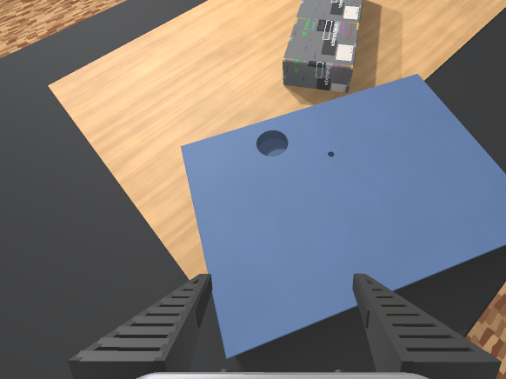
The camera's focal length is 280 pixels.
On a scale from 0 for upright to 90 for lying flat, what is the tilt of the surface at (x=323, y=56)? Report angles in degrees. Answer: 90
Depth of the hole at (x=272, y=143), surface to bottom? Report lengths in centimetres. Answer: 1.1
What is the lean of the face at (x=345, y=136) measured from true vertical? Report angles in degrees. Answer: 90
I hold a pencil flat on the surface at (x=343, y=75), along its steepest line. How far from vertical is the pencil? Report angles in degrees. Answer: 0
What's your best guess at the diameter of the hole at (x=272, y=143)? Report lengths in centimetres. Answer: 2.5
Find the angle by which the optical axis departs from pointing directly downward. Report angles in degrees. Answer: 27
